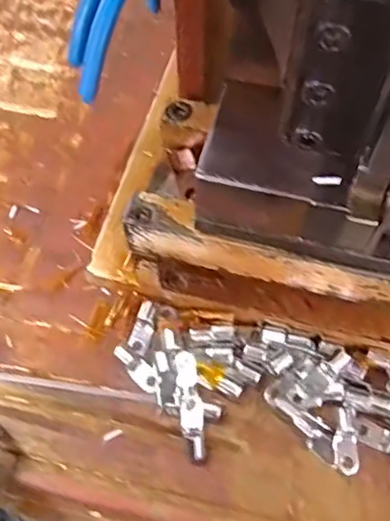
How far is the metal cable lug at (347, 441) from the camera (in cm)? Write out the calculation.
Opposite edges: (341, 406), (347, 476)
Physical size ~ 3.7 cm
Apparent size = sqrt((347 - 341)**2 + (476 - 406)**2) = 70 px
Focal length ~ 570 px
Depth = focal length * physical size / apparent size = 570 * 3.7 / 70 = 30.1 cm
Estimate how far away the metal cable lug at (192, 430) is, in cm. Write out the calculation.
Opposite edges: (191, 387), (193, 461)
Physical size ~ 3.9 cm
Apparent size = sqrt((193 - 191)**2 + (461 - 387)**2) = 74 px
Depth = focal length * physical size / apparent size = 570 * 3.9 / 74 = 30.0 cm
